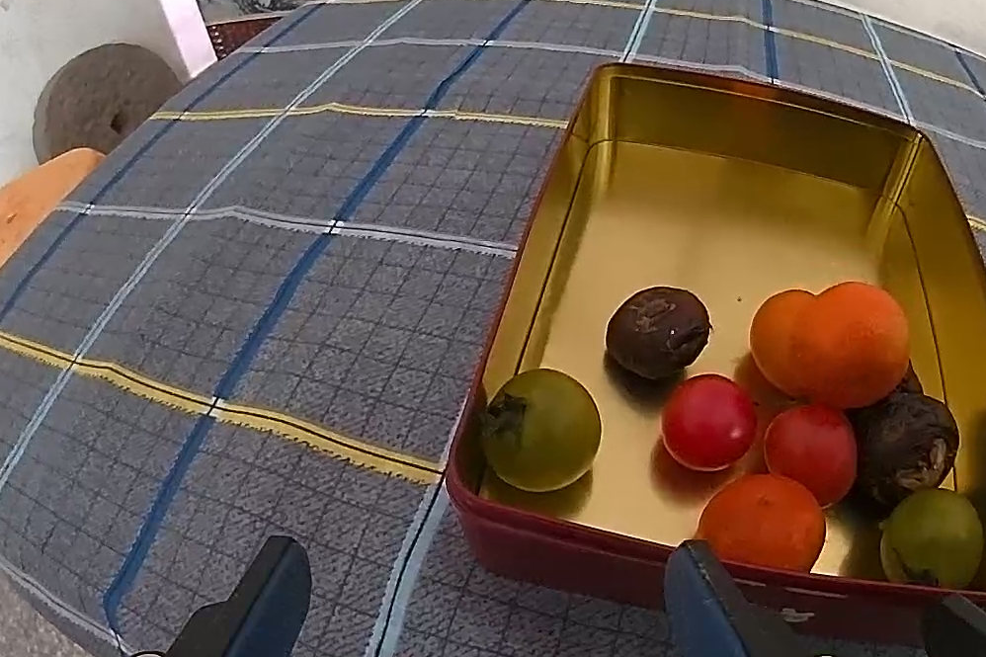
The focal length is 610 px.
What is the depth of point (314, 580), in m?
0.187
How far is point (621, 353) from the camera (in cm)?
20.9
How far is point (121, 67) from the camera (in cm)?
121.1
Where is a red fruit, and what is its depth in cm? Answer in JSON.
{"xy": [709, 418], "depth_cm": 17.8}
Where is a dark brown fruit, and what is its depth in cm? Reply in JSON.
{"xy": [660, 329], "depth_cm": 19.7}
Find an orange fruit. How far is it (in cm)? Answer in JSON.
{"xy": [765, 521], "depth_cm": 15.2}
